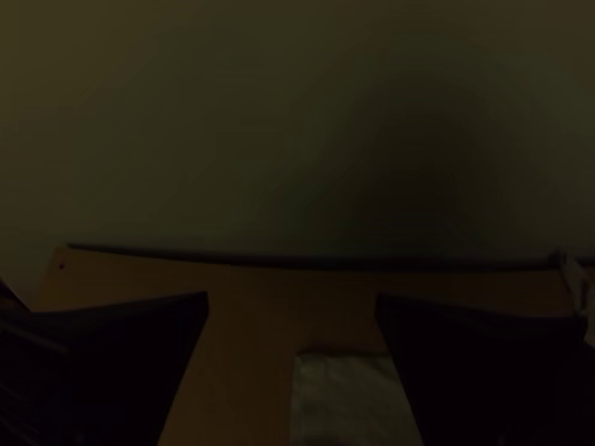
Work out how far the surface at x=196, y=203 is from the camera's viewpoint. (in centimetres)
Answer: 24.8
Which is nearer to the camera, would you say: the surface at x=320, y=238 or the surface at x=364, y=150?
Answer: surface at x=364, y=150
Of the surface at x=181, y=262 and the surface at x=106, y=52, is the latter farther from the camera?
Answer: nope
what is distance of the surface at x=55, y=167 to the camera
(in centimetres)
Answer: 20.4
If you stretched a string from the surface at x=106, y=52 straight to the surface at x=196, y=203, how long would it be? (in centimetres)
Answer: 15.6
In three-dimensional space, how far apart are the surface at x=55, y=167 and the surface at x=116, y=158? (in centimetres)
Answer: 8.4
